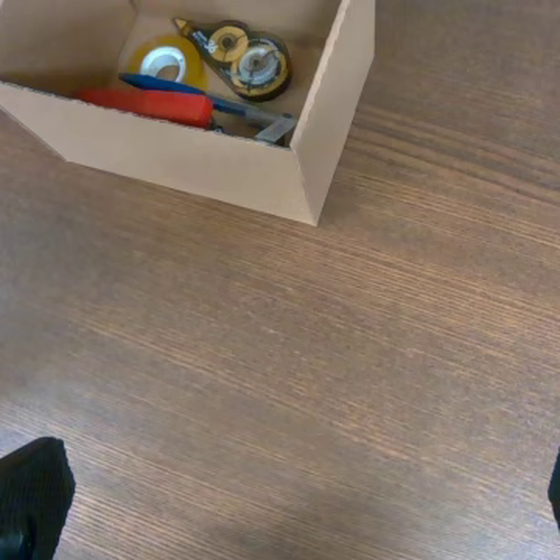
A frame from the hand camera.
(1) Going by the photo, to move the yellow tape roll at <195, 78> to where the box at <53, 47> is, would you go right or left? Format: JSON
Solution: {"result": "left"}
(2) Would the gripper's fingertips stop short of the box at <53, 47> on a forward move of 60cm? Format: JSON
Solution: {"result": false}
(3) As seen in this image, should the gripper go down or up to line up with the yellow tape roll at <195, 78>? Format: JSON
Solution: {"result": "up"}
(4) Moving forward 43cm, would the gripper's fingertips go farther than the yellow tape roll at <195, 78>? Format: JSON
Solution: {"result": true}
